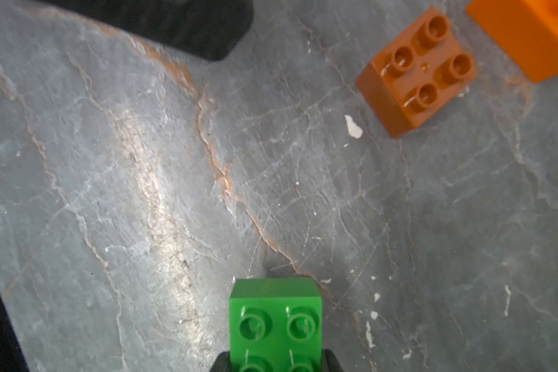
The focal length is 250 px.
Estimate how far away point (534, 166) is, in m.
0.123
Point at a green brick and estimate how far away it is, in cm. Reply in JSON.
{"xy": [275, 306], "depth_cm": 8.2}
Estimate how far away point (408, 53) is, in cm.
9.7
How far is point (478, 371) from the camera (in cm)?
13.3
